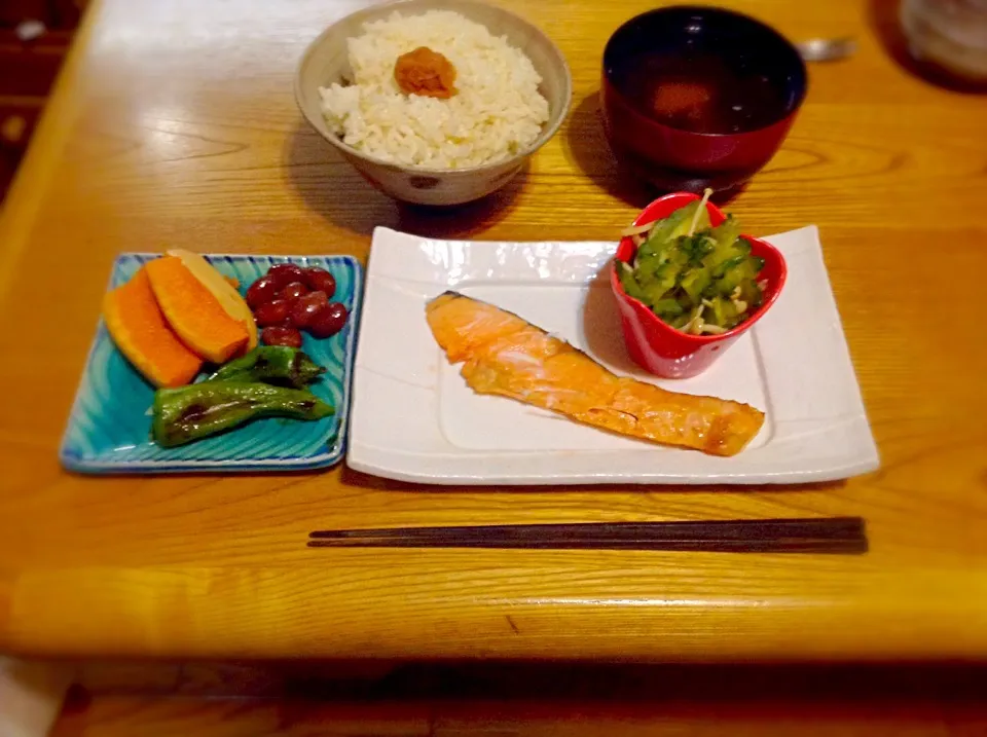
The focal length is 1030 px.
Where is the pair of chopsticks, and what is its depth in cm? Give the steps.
Pixel: (617, 538)
Edges: (308, 538), (864, 533)
Apparent size = √((864 − 308)² + (538 − 533)²) = 556 px
Real size ≈ 21.7 cm
Distance from the camera = focal length × real size ÷ apparent size = 1030 × 21.7 ÷ 556 = 40.2 cm
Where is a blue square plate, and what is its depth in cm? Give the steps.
Pixel: (233, 450)
Edges: (63, 440), (353, 354)
Apparent size = √((353 − 63)² + (440 − 354)²) = 302 px
Real size ≈ 12.3 cm
Distance from the camera = focal length × real size ÷ apparent size = 1030 × 12.3 ÷ 302 = 42.0 cm
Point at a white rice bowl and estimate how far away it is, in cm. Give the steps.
Pixel: (434, 121)
Edges: (319, 88), (547, 103)
Apparent size = √((547 − 319)² + (103 − 88)²) = 228 px
Real size ≈ 10.6 cm
Distance from the camera = focal length × real size ÷ apparent size = 1030 × 10.6 ÷ 228 = 47.9 cm
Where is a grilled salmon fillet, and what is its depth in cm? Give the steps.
Pixel: (580, 381)
Edges: (426, 317), (746, 443)
Apparent size = √((746 − 426)² + (443 − 317)²) = 344 px
Real size ≈ 14.7 cm
Distance from the camera = focal length × real size ÷ apparent size = 1030 × 14.7 ÷ 344 = 44.0 cm
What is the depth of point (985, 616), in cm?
38.6
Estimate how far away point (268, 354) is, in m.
0.433
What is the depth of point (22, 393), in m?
0.437
